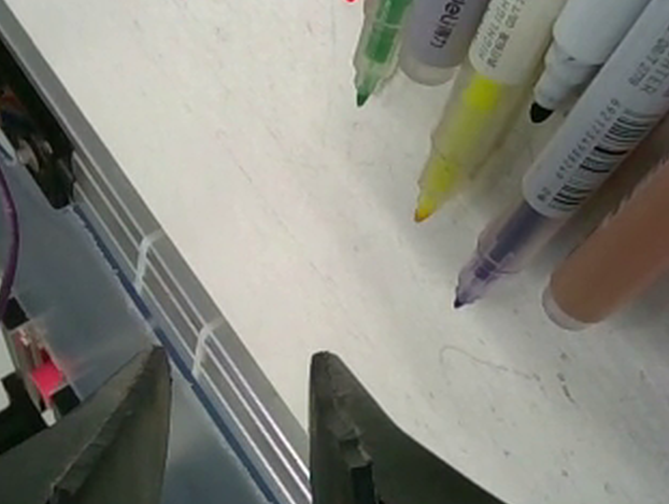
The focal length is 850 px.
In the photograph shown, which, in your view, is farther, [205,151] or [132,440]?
[205,151]

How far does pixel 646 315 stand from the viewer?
5.46 inches

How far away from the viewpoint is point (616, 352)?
14.9 centimetres

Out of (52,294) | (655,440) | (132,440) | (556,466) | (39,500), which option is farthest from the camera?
(52,294)

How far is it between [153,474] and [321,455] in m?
0.030

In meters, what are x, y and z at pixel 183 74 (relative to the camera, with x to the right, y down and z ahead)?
(-0.043, -0.050, 0.239)

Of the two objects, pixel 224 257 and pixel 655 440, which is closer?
pixel 655 440

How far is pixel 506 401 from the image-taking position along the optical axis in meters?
0.186

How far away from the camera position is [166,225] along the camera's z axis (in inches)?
12.62

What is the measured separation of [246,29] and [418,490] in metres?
0.136

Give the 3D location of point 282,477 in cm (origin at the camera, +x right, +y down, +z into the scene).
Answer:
(-2.3, 9.8, 36.5)

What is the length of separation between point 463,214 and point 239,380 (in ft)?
0.667

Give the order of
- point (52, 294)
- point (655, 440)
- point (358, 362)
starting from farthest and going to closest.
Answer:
point (52, 294) > point (358, 362) > point (655, 440)

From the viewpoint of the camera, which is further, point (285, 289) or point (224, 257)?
point (224, 257)

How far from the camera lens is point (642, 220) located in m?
0.115

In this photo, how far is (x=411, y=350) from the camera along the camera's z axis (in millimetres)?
210

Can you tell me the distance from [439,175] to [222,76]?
8.9 centimetres

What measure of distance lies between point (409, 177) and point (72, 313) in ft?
1.615

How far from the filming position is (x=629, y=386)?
0.151 meters

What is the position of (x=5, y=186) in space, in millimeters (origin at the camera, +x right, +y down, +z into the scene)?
(-210, -42, 523)

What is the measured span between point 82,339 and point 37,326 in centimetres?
22.5

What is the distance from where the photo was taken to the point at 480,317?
17.8cm

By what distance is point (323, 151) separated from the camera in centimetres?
19.6
